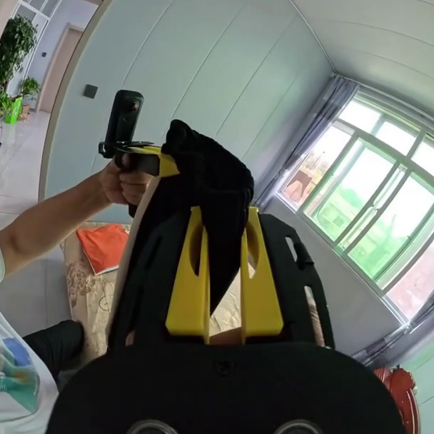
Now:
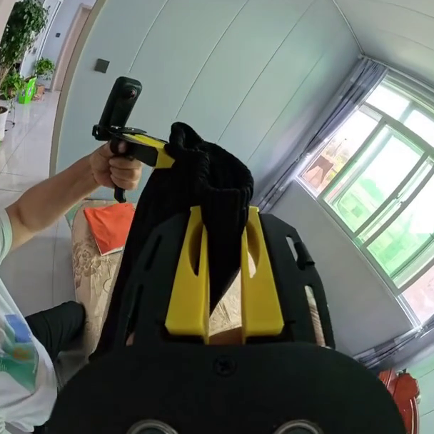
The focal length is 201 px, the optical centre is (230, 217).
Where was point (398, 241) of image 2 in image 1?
[382, 246]
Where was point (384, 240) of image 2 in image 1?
[367, 246]
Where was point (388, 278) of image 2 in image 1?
[371, 281]
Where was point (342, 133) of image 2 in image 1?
[318, 147]
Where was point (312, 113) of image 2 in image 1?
[288, 132]
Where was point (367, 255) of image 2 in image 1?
[349, 261]
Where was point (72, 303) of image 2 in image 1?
[69, 322]
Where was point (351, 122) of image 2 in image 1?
[326, 137]
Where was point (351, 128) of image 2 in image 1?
[326, 143]
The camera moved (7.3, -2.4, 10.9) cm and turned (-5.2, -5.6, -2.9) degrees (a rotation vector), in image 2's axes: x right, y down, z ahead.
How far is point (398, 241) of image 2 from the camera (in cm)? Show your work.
In image 1: (382, 246)
Lens distortion: too large to triangulate
Depth ≈ 228.9 cm
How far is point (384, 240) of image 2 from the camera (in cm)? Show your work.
In image 1: (367, 246)
Lens distortion: too large to triangulate
Depth ≈ 245.4 cm
